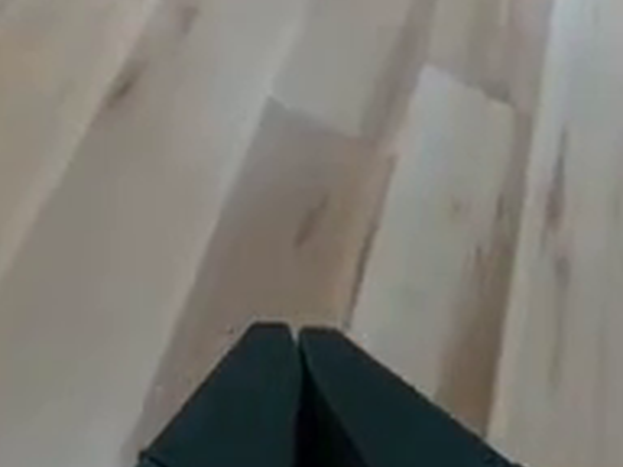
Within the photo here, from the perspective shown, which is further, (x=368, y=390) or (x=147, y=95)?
(x=147, y=95)

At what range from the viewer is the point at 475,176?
33.9 cm

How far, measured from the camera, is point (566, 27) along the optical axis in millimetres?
409

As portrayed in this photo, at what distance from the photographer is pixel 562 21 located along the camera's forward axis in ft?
1.34

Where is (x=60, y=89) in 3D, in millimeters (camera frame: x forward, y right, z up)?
(290, -71, 41)

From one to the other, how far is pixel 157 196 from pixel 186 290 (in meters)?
0.03

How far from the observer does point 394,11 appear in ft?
1.22

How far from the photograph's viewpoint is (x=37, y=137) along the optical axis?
0.28 m

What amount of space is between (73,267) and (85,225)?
0.01 metres

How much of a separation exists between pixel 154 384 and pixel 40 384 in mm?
28

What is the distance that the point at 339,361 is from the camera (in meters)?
0.10

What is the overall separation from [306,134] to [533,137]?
8.7 centimetres

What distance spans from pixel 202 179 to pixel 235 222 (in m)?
0.01

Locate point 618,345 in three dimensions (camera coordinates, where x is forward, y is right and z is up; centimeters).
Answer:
(32.3, 9.0, -3.3)

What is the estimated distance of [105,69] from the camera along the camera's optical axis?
0.987 feet

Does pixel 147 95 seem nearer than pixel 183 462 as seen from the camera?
No

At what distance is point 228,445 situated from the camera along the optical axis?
7.6cm

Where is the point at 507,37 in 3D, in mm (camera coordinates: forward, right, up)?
(389, 71, 72)

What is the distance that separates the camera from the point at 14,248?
25.6cm
